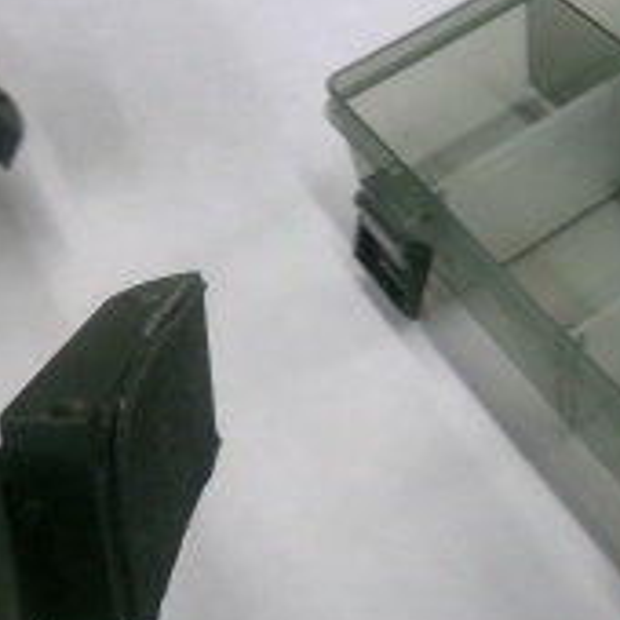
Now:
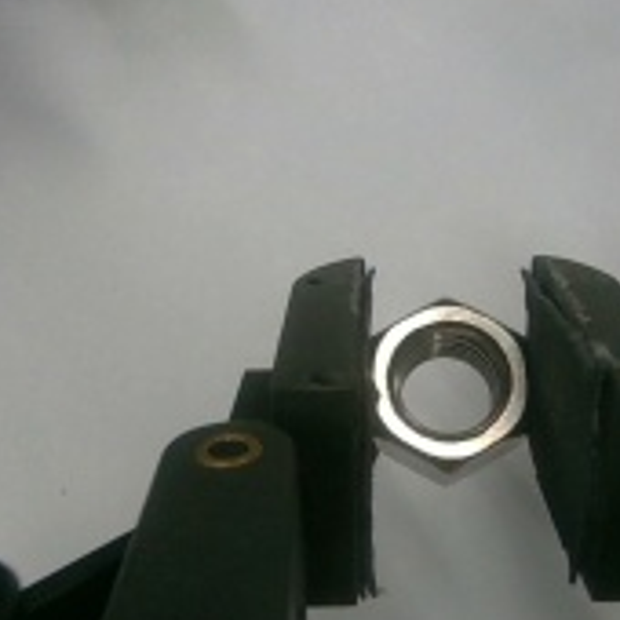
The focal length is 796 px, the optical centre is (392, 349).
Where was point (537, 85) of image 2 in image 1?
[269, 386]
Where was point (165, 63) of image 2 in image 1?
[5, 349]
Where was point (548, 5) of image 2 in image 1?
[287, 321]
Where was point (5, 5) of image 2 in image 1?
out of view
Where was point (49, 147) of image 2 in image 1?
out of view
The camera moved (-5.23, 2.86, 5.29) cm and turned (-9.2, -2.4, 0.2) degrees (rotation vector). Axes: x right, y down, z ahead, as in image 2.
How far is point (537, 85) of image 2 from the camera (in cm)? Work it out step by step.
Match in image 1: (269, 386)
Lens distortion: small
Without the rotation = (269, 386) rotated by (9.2, 2.4, -0.2) degrees = (302, 258)
Shift in x = 302 - 537 = -235 px
Pixels from centre = 302 - 392 = -90 px
Depth = (focal length · move right - pixels from centre · move ahead) / shift = (796 · (-5.23) - (-90) · 5.29) / (-235) = (-4163.08 - (-476.1)) / (-235) = -3686.98 / (-235) = 15.7 cm
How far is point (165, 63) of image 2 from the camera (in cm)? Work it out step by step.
Match in image 1: (5, 349)
Lens distortion: small
Without the rotation = (5, 349) rotated by (9.2, 2.4, -0.2) degrees = (41, 223)
Shift in y = 223 - 63 = 160 px
Pixels from centre = 223 - 349 = -126 px
Depth = (focal length · move down - pixels from centre · move ahead) / shift = (796 · 2.86 - (-126) · 5.29) / 160 = (2276.56 - (-666.54)) / 160 = 2943.1 / 160 = 18.4 cm
